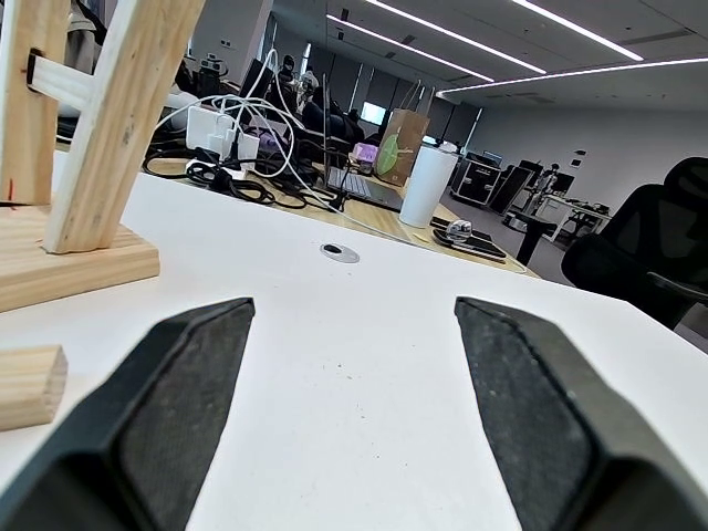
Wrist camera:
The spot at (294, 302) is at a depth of 31.8 cm.
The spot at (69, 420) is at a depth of 5.2 cm.
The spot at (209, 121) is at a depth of 63.4 cm.
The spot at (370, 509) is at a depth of 16.8 cm.
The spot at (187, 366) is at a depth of 6.7 cm.
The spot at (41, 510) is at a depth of 4.4 cm.
